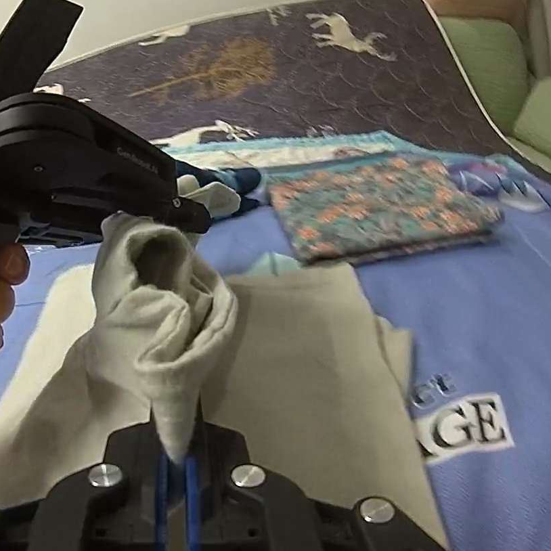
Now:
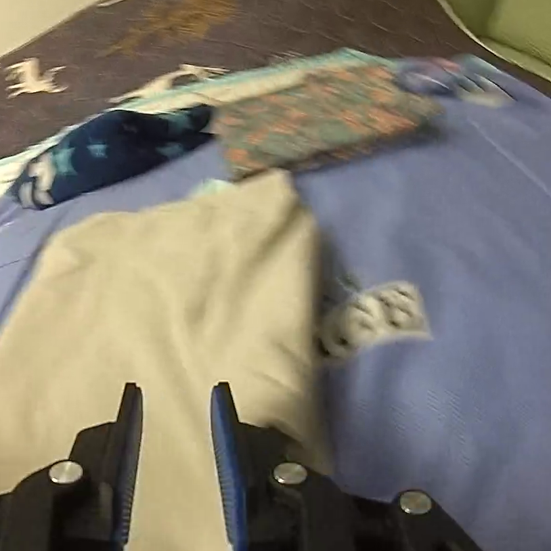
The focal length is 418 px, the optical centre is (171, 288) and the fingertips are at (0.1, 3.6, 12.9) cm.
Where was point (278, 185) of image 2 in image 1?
[355, 273]
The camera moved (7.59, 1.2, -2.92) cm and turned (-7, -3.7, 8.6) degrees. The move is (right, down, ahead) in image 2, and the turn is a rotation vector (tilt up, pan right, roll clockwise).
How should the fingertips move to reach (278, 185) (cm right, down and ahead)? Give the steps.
Match in image 1: (355, 273)
Lens distortion: too large to triangulate
Depth by eye ≈ 32.8 cm
Right of the camera ≈ 8.8 cm
Down from the camera ≈ -8.5 cm
From the fingertips = (right, down, depth) - fingertips = (8.8, -8.5, 32.8) - (0.1, 3.6, 12.9) = (8.7, -12.1, 19.9) cm
Between the fingers? no
